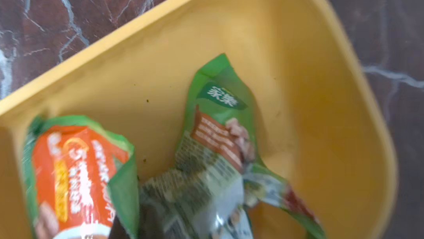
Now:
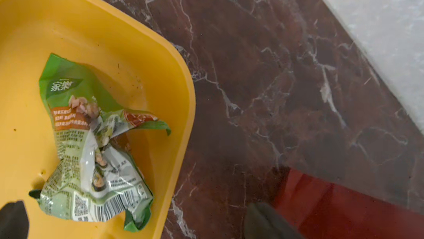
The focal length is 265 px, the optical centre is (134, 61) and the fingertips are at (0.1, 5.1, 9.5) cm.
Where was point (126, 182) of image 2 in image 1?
out of view
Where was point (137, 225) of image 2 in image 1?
out of view
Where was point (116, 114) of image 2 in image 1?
[277, 180]
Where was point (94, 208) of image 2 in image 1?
out of view
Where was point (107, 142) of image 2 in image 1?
[251, 203]
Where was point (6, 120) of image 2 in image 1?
[145, 86]
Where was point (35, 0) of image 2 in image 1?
out of view
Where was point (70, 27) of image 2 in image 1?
[262, 40]
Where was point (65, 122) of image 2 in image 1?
[213, 141]
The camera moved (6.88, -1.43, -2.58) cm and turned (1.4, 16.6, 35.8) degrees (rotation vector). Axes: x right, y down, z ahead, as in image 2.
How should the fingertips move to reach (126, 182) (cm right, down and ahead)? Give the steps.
Match in image 1: out of view, so can't triangulate
Depth ≈ 18.0 cm
Right of the camera ≈ -0.5 cm
Down from the camera ≈ 7.6 cm
From the fingertips = (right, down, depth) − fingertips = (-0.5, 7.6, 18.0) − (0.1, 5.1, 9.5) = (-0.6, 2.5, 8.5) cm
Between the fingers? no
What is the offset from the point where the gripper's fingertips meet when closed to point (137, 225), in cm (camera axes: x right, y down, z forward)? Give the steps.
Match in image 1: out of view, so can't triangulate
Depth ≈ 18.1 cm
Right of the camera ≈ 0.2 cm
Down from the camera ≈ 10.4 cm
From the fingertips = (right, down, depth) − fingertips = (0.2, 10.4, 18.1) − (0.1, 5.1, 9.5) = (0.1, 5.3, 8.6) cm
Between the fingers? no
